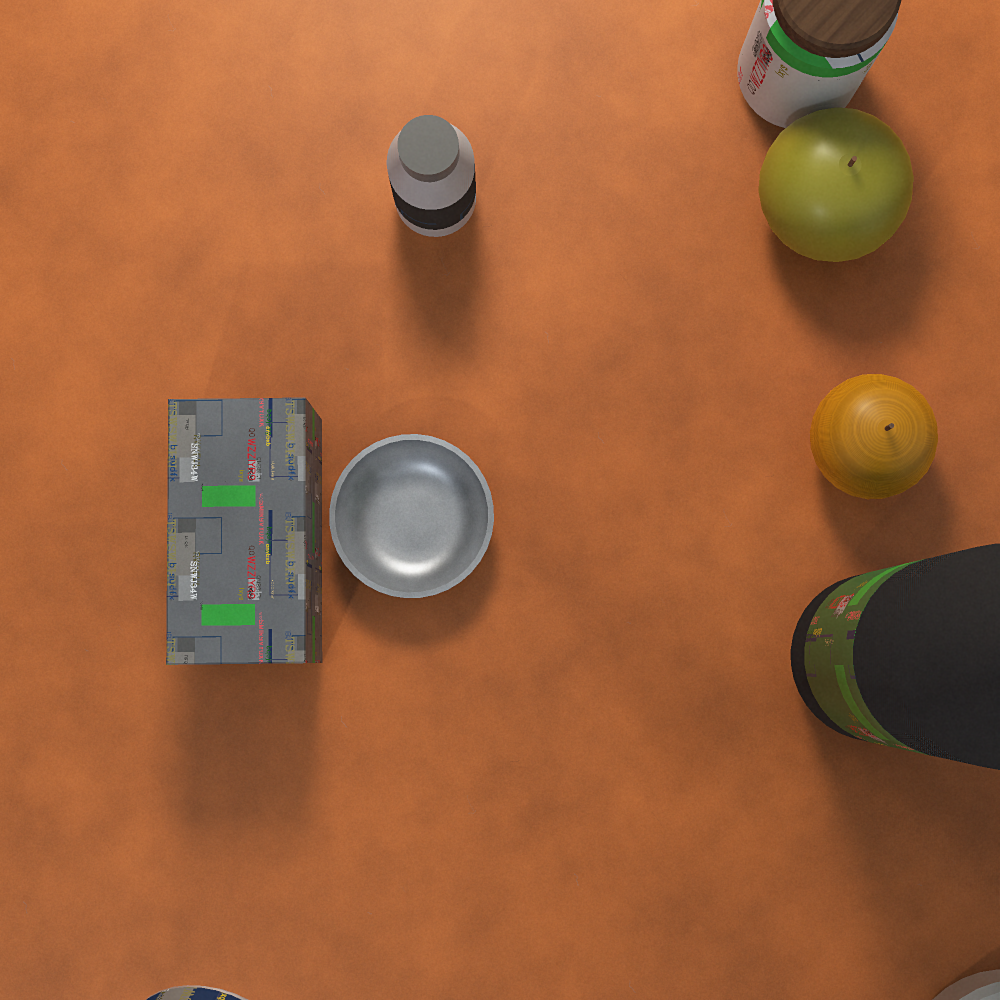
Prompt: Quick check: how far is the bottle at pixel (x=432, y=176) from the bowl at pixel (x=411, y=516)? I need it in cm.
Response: about 18.1 cm

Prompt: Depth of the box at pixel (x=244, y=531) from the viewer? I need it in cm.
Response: about 80.3 cm

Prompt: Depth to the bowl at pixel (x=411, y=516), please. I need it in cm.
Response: about 87.6 cm

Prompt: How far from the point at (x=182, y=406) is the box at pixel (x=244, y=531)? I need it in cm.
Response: about 6.9 cm

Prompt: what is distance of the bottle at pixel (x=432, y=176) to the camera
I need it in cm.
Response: about 80.9 cm

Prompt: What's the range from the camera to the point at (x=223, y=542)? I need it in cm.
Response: about 80.2 cm

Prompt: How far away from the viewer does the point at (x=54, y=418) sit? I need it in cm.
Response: about 88.6 cm

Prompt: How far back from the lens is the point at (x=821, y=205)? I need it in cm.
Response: about 82.9 cm

